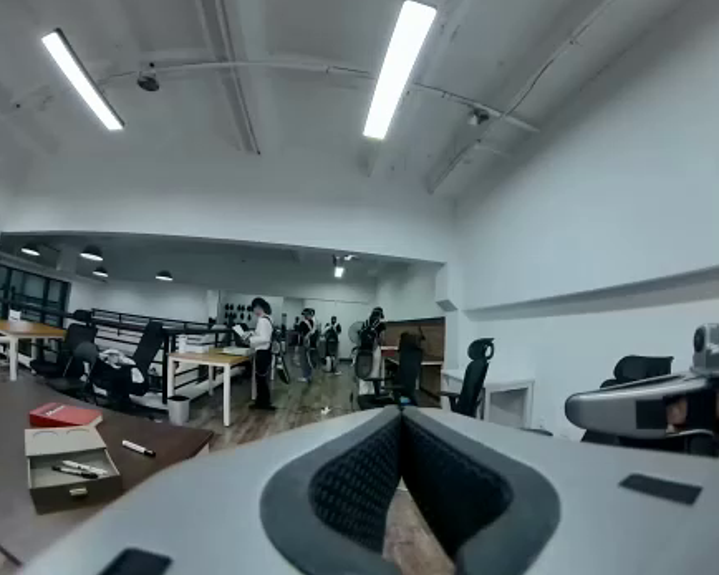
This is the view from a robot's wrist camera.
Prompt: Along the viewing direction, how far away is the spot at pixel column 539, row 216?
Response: ~1.73 m.

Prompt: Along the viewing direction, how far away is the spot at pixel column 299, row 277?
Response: ~5.06 m.

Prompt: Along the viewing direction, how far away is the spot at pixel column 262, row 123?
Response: ~2.46 m.

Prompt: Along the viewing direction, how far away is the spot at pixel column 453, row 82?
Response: ~1.65 m.

